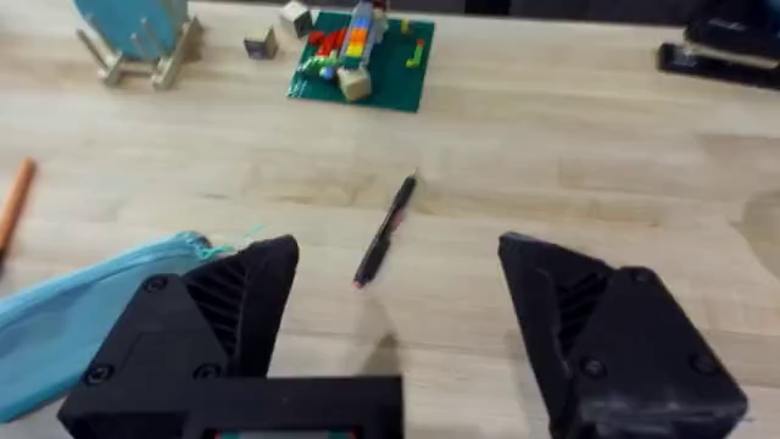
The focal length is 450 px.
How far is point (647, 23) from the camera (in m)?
1.824
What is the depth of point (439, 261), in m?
0.436
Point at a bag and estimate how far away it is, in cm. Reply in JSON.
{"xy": [84, 310], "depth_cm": 34.9}
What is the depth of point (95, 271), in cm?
33.9
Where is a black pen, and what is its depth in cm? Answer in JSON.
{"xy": [386, 229], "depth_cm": 44.8}
